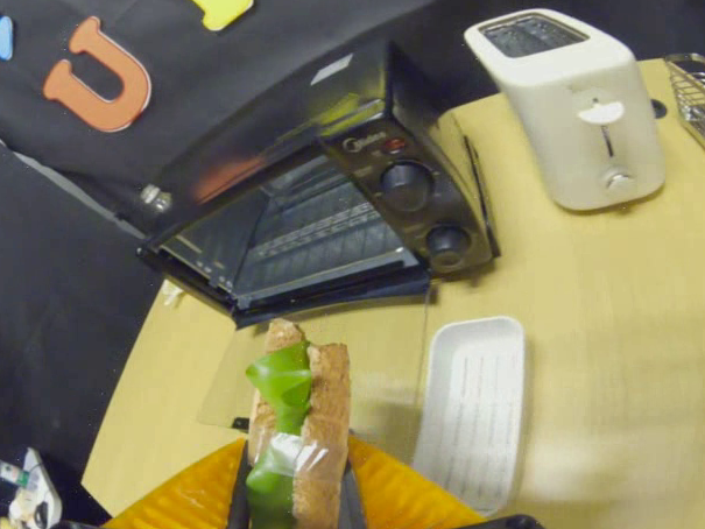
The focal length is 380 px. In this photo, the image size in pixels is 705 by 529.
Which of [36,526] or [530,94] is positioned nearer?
[530,94]

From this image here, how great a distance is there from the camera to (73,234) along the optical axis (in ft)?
2.874

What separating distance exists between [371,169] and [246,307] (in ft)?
0.982

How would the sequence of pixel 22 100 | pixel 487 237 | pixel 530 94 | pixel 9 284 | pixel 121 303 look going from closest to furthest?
pixel 530 94 → pixel 487 237 → pixel 22 100 → pixel 9 284 → pixel 121 303

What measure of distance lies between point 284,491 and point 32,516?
989 millimetres

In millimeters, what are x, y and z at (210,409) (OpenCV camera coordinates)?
(-187, 223, 448)

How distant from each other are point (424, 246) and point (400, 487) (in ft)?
0.830

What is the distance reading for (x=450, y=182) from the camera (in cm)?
26.4

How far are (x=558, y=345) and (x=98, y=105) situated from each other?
0.984 m

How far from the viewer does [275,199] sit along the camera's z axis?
0.578 metres

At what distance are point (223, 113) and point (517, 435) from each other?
0.779 meters

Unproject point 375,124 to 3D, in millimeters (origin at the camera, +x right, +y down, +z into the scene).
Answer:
(19, -104, 231)

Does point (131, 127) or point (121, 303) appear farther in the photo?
point (121, 303)

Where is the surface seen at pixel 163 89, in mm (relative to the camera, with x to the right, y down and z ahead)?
(-372, -435, 642)

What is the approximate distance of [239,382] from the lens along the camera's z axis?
1.484 feet

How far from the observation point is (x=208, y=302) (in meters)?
0.461

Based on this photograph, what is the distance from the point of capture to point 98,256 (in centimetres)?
93.1

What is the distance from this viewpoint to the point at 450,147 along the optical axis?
0.304 m

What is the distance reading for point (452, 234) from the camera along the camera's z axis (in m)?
0.301

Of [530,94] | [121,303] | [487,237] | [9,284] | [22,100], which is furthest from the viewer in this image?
[121,303]

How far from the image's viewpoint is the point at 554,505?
187 millimetres

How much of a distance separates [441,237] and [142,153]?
80.0cm

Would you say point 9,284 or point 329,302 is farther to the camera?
point 9,284
